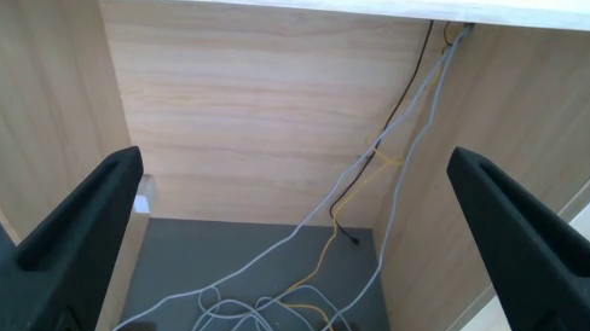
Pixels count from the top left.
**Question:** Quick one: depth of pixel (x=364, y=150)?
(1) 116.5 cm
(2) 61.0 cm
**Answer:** 1

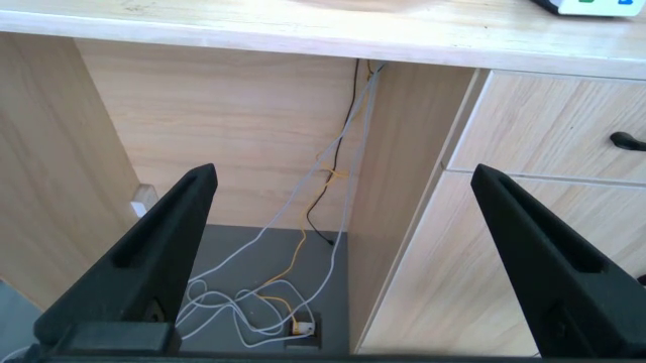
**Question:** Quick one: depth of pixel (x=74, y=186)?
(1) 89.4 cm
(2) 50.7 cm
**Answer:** 1

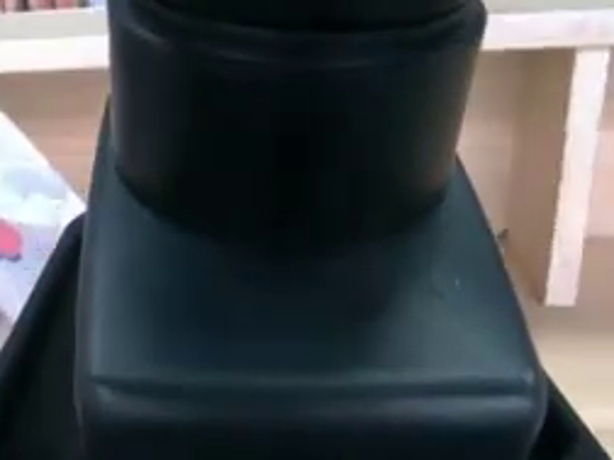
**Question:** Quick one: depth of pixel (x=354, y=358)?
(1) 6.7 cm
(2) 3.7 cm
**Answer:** 1

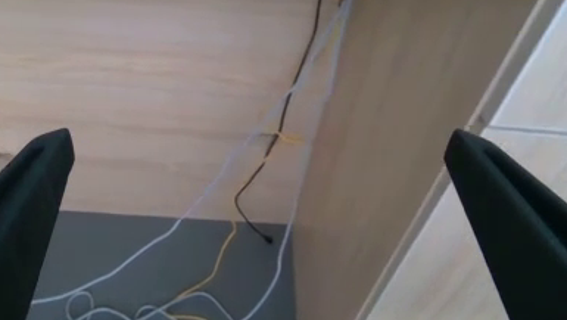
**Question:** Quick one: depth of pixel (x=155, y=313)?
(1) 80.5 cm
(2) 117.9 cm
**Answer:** 2

